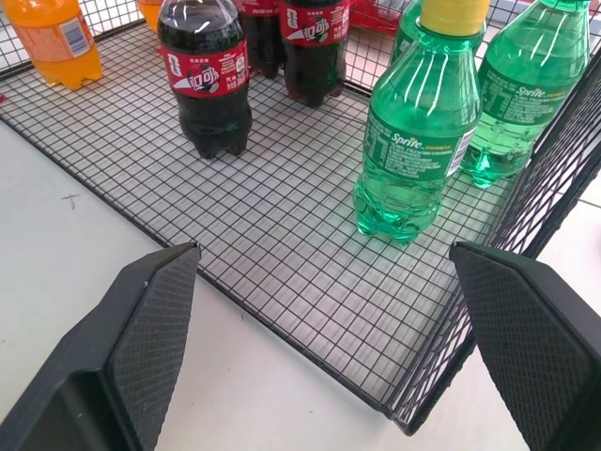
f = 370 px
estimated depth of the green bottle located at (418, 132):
20.5 cm.
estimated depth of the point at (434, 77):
19.1 cm.
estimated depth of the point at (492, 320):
8.4 cm.
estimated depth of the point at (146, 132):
34.7 cm.
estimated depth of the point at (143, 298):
7.0 cm.
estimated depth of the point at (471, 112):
20.3 cm.
